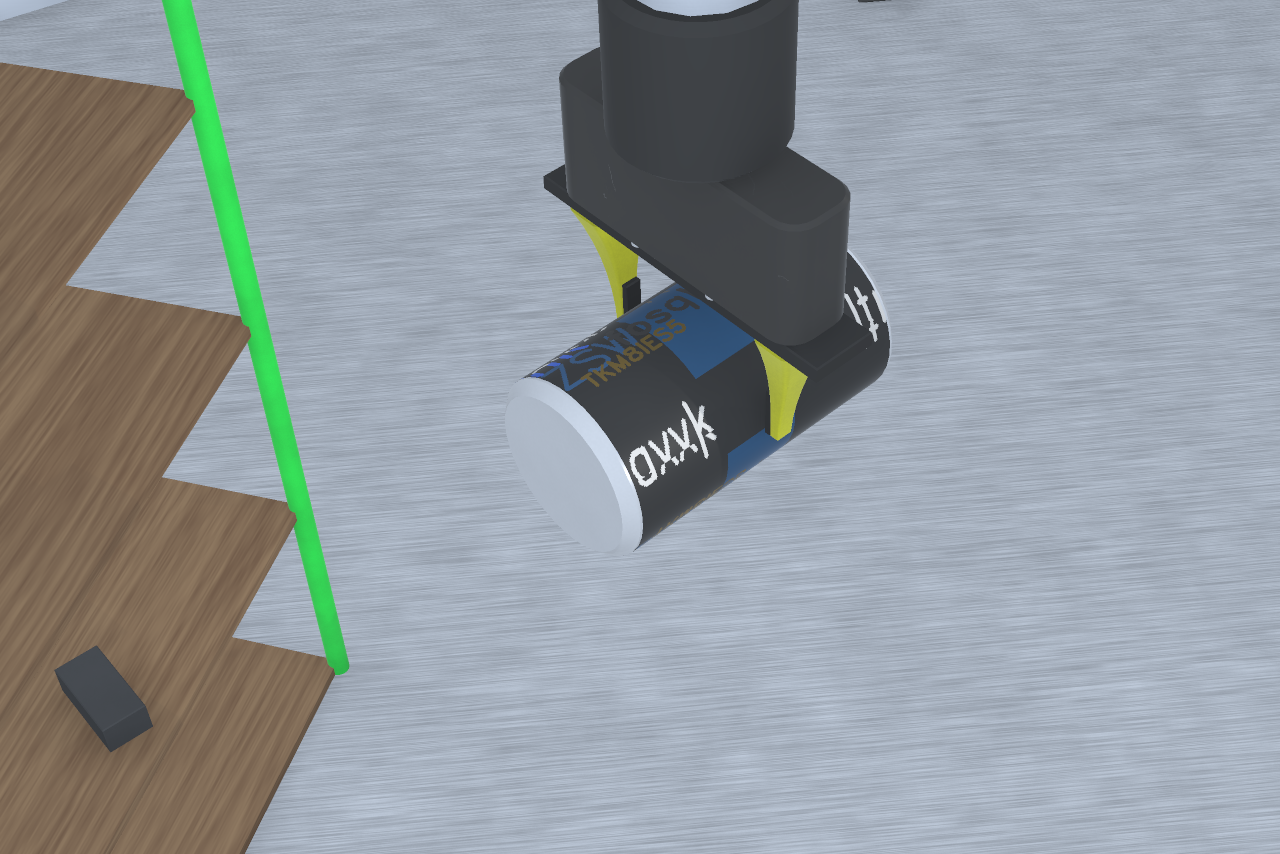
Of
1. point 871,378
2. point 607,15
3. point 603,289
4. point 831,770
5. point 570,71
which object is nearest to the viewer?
point 607,15

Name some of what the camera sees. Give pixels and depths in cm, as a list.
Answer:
- can (665,413): 61.6 cm

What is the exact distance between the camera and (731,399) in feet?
2.06

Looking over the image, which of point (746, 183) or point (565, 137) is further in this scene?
point (565, 137)

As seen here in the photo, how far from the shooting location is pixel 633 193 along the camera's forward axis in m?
0.60

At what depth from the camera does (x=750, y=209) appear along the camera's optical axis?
0.56m

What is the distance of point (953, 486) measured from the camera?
1788mm

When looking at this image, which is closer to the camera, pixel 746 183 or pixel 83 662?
pixel 746 183

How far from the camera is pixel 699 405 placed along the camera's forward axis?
0.62 meters

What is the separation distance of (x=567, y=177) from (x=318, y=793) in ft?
3.44

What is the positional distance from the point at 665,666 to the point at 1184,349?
621 millimetres

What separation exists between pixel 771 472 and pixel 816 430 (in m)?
0.07

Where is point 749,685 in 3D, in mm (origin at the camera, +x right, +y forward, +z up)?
(91, 1640, -214)

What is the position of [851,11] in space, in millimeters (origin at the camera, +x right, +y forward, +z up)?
(249, 2329, 489)

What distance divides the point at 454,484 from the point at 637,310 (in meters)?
1.19

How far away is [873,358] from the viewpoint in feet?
2.18

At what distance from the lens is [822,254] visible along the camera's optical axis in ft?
1.86

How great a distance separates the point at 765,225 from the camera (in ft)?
1.83
